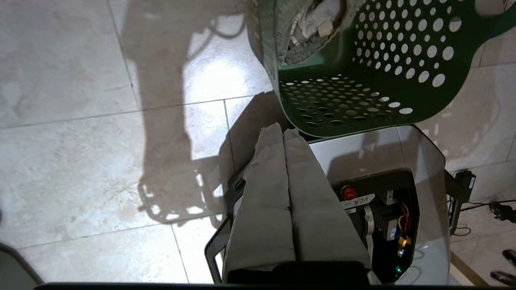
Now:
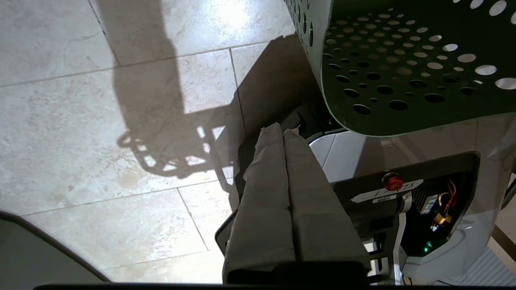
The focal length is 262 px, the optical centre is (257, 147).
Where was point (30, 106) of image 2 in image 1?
[59, 140]
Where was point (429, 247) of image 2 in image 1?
[399, 273]
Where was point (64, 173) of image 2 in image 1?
[71, 203]
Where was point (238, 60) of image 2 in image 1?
[230, 108]
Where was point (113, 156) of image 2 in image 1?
[118, 188]
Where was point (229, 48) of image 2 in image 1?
[223, 99]
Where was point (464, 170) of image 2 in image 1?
[406, 188]
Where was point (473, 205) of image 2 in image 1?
[423, 225]
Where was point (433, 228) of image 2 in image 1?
[400, 254]
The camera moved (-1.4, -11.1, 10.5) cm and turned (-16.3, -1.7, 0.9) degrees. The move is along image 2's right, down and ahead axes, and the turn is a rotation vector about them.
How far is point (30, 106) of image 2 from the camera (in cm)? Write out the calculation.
Same point in image 1: (59, 140)
Lens distortion: small
With the camera's turn undone = (59, 140) rotated by (16.3, 1.7, -0.9) degrees = (61, 67)
Parallax in y = 67 - 106 = -39 px
Pixels from centre = 67 - 147 = -80 px
Depth = (focal length · move down - pixels from centre · move ahead) / parallax = (262 · (-11.1) - (-80) · 10.5) / (-39) = (-2908.2 - (-840)) / (-39) = -2068.2 / (-39) = 53.0 cm
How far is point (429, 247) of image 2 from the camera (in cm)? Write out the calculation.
Same point in image 1: (399, 273)
Lens distortion: small
With the camera's turn undone = (399, 273) rotated by (16.3, 1.7, -0.9) degrees = (398, 189)
Parallax in y = 189 - 247 = -58 px
Pixels from centre = 189 - 147 = 42 px
Depth = (focal length · move down - pixels from centre · move ahead) / parallax = (262 · (-11.1) - 42 · 10.5) / (-58) = (-2908.2 - 441) / (-58) = -3349.2 / (-58) = 57.7 cm
